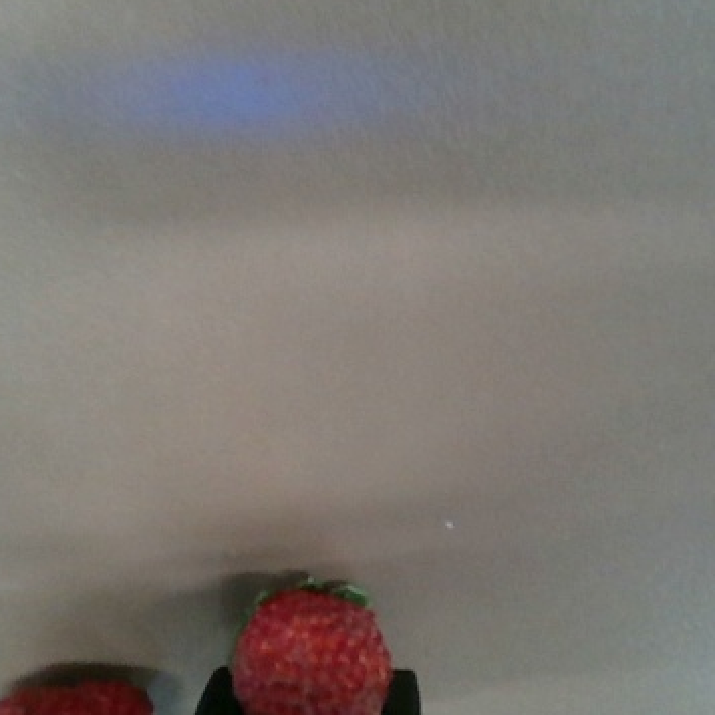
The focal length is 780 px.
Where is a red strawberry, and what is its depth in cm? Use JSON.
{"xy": [313, 661], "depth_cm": 13.8}
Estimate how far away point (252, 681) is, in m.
0.139
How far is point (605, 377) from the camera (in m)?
0.138
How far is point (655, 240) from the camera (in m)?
0.126
